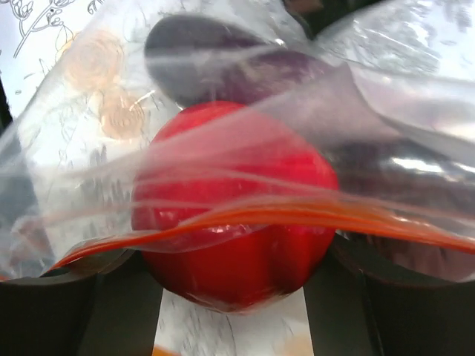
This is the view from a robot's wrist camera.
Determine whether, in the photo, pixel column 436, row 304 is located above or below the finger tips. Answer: below
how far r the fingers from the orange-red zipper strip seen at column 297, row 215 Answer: 6.2 cm
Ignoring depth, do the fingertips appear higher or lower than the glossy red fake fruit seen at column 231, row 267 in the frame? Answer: higher
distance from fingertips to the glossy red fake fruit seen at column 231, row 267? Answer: 6.1 cm
